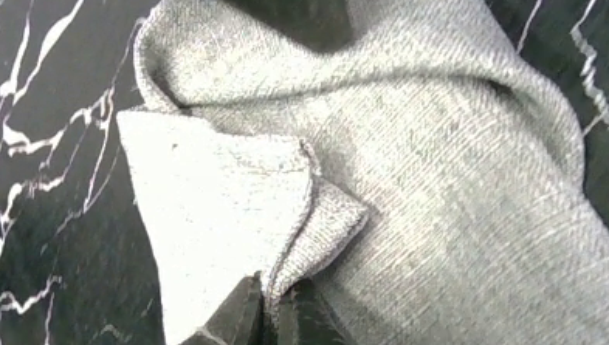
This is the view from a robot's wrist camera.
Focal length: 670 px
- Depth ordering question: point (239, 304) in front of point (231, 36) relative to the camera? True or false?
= true
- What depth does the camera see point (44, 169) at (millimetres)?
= 243
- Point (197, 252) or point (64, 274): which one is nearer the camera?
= point (197, 252)
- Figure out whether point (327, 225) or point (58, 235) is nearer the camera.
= point (327, 225)
